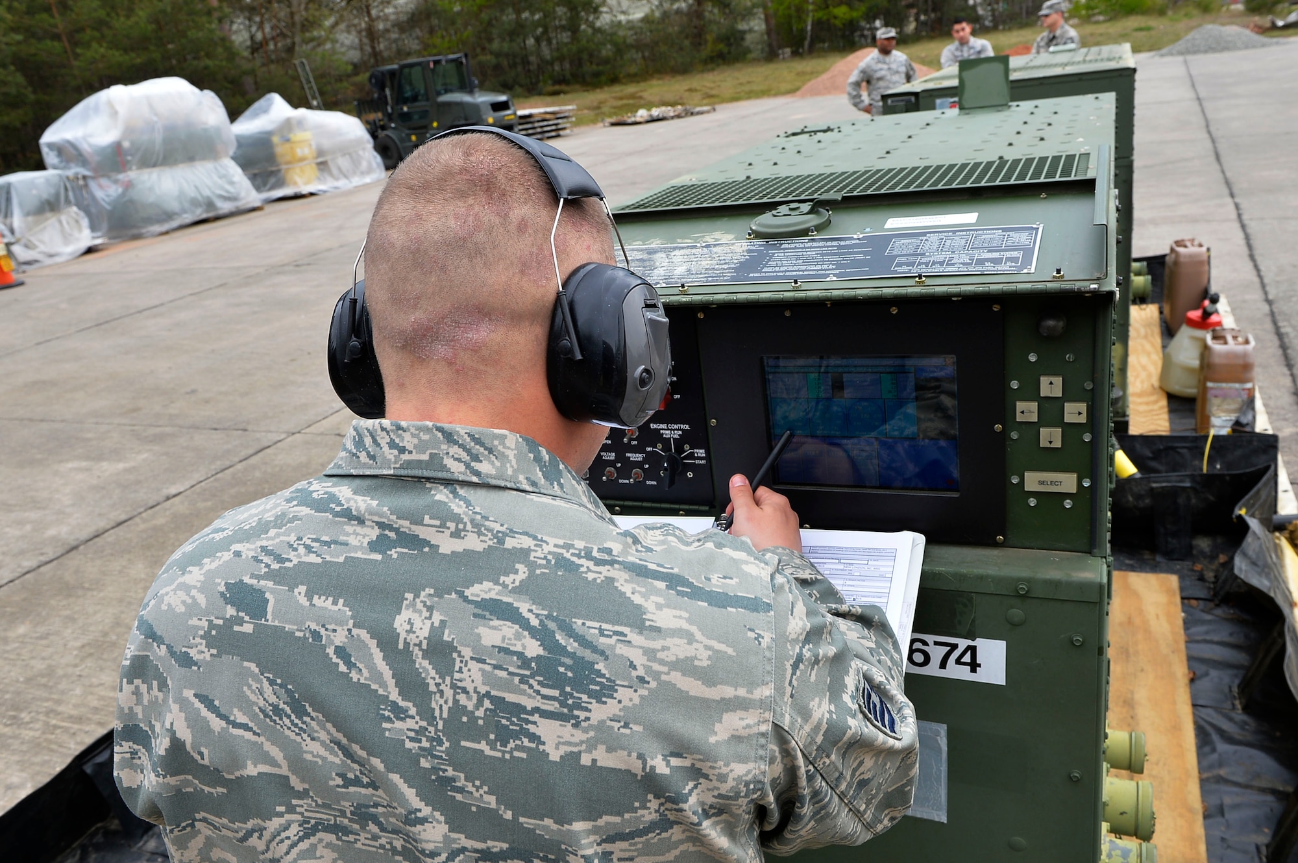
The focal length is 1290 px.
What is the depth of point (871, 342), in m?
1.17
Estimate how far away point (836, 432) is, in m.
1.24
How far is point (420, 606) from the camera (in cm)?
80.7
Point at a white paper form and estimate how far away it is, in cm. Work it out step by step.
Pixel: (847, 565)
Opposite edges: (614, 516), (918, 584)
Apparent size = sqrt((918 - 614)**2 + (584 - 516)**2) = 312 px
Actual size ~ 28.5 cm
Distance = focal length * actual size / apparent size = 1290 * 28.5 / 312 = 117.8 cm
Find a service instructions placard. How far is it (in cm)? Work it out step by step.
Pixel: (841, 256)
Opposite edges: (631, 268), (1040, 245)
Apparent size = sqrt((1040 - 631)**2 + (268 - 245)**2) = 410 px
Actual size ~ 38.0 cm
Distance = focal length * actual size / apparent size = 1290 * 38.0 / 410 = 119.6 cm
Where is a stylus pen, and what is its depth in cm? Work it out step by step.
Pixel: (758, 478)
Opposite edges: (718, 529), (792, 429)
Apparent size = sqrt((792 - 718)**2 + (529 - 429)**2) = 124 px
Actual size ~ 11.2 cm
Distance = focal length * actual size / apparent size = 1290 * 11.2 / 124 = 116.5 cm
